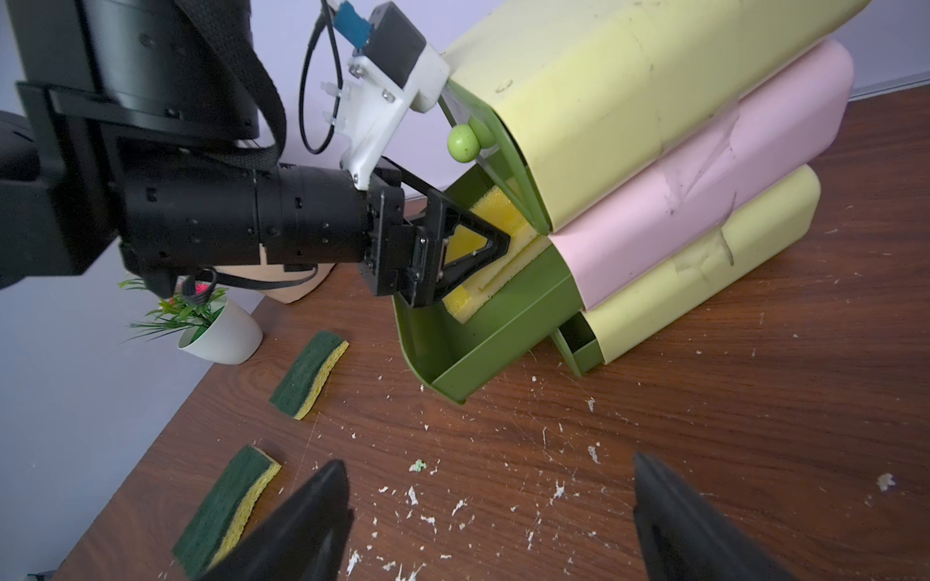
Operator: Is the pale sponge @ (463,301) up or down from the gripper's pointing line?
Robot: Down
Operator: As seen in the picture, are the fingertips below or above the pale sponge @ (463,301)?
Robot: Below
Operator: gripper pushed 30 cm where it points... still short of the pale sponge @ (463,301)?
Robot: No
